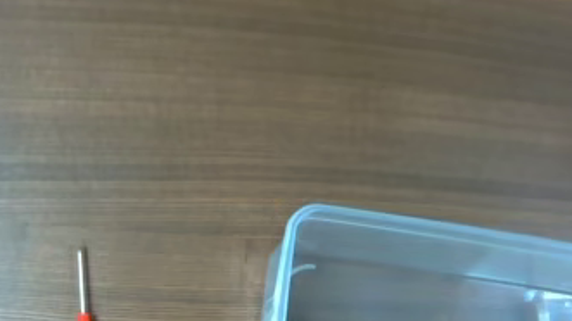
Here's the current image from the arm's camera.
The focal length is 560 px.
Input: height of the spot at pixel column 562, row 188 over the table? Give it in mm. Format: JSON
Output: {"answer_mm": 0}
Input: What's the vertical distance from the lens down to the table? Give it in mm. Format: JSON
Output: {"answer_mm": 422}
